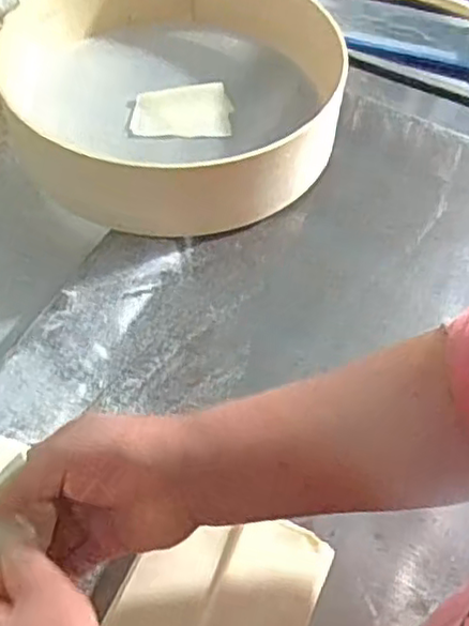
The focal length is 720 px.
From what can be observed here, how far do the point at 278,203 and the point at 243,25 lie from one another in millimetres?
260

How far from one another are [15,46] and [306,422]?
442 mm

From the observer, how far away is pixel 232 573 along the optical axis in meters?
0.430

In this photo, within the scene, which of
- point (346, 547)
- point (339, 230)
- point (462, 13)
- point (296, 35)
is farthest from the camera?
point (462, 13)

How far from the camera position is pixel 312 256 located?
1.993ft

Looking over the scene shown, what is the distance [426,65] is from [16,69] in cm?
43.5

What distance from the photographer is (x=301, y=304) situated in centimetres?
58.2

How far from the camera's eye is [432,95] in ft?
2.455

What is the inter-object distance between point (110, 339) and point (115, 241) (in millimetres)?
96

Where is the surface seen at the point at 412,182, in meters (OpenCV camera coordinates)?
(0.167, -0.122, 0.674)

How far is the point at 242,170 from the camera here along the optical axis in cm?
55.8

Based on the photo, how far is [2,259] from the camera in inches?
23.55

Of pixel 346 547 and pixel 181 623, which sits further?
pixel 346 547

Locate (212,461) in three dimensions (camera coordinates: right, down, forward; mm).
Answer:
(-11, 73, 350)

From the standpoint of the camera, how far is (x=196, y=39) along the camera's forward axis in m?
0.777

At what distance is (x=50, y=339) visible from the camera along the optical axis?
0.535m

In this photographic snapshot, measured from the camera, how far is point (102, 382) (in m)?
0.520

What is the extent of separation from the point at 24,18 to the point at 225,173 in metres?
0.250

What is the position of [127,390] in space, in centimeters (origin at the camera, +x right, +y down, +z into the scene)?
(-7.8, 5.6, 52.0)

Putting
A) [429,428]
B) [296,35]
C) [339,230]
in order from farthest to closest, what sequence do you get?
[296,35], [339,230], [429,428]

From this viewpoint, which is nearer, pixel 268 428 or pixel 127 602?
pixel 268 428

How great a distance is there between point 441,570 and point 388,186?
34.3 cm
